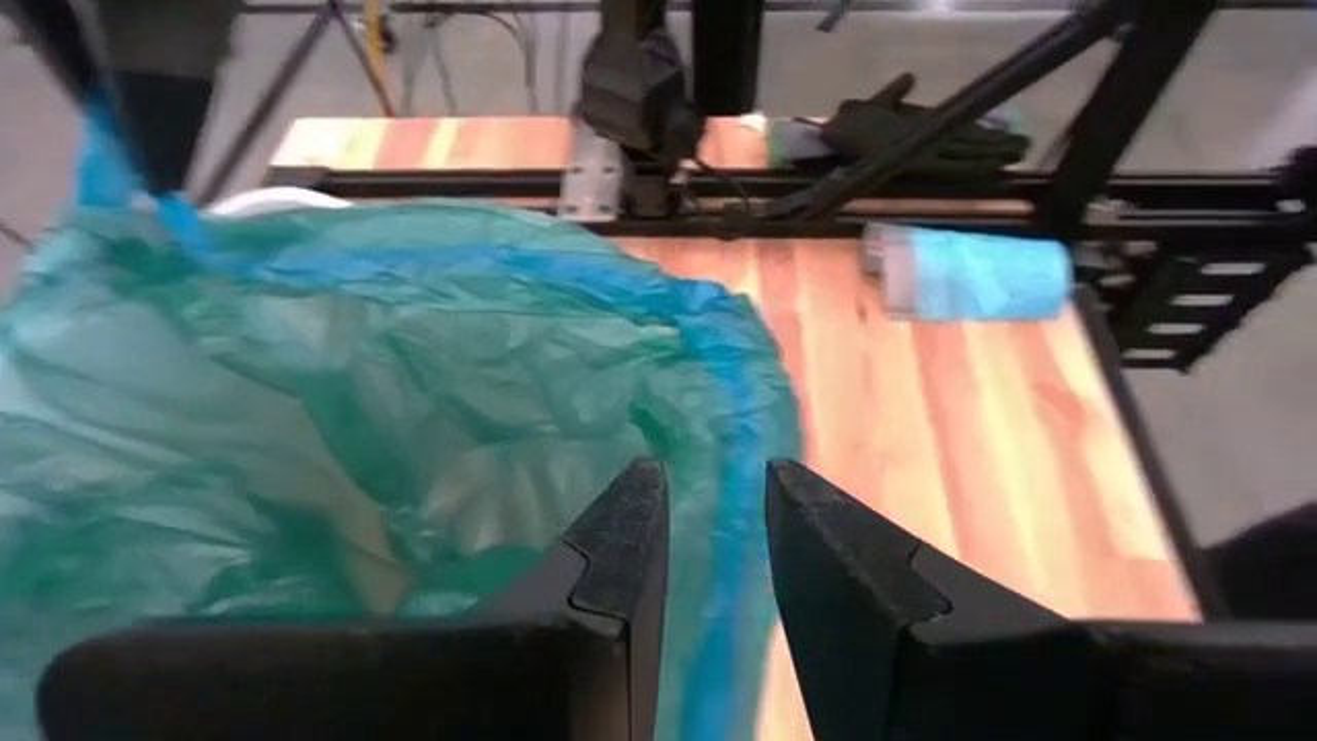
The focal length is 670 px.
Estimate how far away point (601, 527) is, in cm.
7.8
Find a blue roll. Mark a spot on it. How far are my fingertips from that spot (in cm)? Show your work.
Where the fingertips would meet: pixel (725, 493), depth ≈ 11.0 cm
Blue roll: pixel (962, 276), depth ≈ 54.9 cm
Ahead = object depth − fingertip depth = 54.9 − 11.0 = 43.9 cm
Right of the fingertips ≈ 23.6 cm
Down from the fingertips ≈ -10.2 cm
Distance = √(ahead² + right² + down²) = √(43.9² + 23.6² + (-10.2)²) = 50.9 cm
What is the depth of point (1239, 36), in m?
2.166
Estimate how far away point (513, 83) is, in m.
2.060
